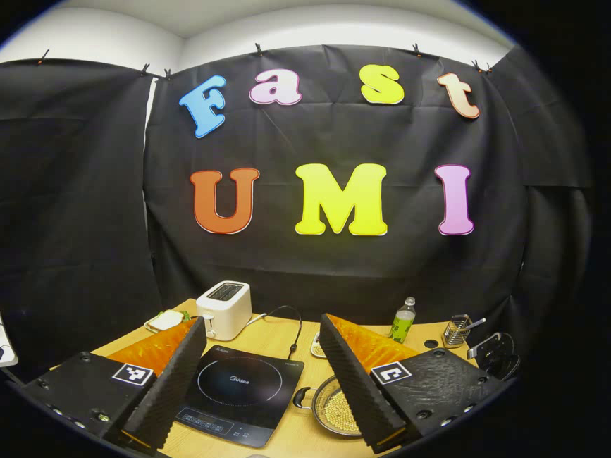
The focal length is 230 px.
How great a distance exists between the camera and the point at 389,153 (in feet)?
2.46

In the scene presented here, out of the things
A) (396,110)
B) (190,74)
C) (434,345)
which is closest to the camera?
(434,345)

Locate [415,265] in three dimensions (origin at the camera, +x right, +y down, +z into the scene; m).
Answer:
(0.417, 0.155, 0.769)

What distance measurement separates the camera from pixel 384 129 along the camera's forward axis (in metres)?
0.74

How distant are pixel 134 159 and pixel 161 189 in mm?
235

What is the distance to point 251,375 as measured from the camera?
0.41 meters

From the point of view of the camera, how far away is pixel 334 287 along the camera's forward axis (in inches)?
32.50

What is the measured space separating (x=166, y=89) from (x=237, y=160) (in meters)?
0.73

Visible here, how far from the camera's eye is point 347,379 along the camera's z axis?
0.286 ft

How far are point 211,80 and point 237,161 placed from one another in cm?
54.2

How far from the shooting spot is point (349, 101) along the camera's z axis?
0.75m

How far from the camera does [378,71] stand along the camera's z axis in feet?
2.31

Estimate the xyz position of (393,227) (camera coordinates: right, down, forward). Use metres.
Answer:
(0.320, -0.006, 0.773)

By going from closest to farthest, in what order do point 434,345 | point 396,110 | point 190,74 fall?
1. point 434,345
2. point 396,110
3. point 190,74

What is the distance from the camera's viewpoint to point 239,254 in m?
0.86

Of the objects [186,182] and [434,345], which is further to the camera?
[186,182]

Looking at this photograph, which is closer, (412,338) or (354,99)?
(412,338)

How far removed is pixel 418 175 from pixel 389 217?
0.687 ft

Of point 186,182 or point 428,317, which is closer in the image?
point 428,317

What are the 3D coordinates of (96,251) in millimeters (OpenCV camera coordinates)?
(-861, 119, 640)

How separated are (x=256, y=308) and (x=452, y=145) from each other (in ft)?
3.60

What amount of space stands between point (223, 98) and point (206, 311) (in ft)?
3.22

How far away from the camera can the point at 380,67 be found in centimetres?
69.9
